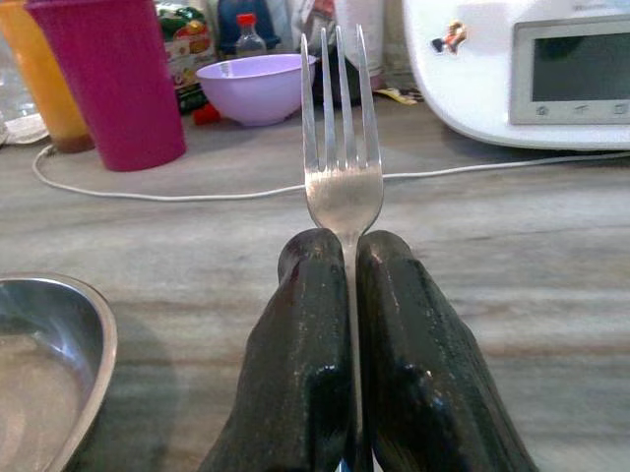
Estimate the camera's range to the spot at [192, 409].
about 13.9 cm

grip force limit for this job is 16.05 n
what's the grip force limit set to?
the grip force limit is 16.05 n.

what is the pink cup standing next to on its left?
an orange cup-like container

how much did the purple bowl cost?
can't tell from the photo

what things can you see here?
a fork, a metal bowl, a pink cup, an orange container, a purple bowl, a small bottle with a red cap, a white cable and a white device with a screen.

